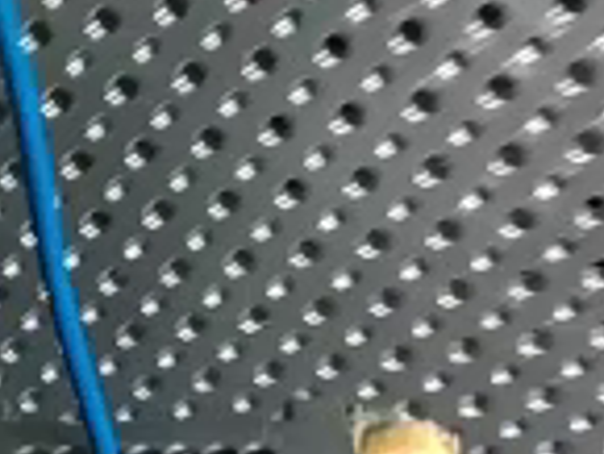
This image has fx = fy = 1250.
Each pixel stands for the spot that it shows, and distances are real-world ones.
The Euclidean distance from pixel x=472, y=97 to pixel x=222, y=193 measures 0.076 metres.
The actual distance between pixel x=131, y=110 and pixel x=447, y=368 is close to 0.124 metres.
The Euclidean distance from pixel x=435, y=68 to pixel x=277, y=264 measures 0.074 metres.
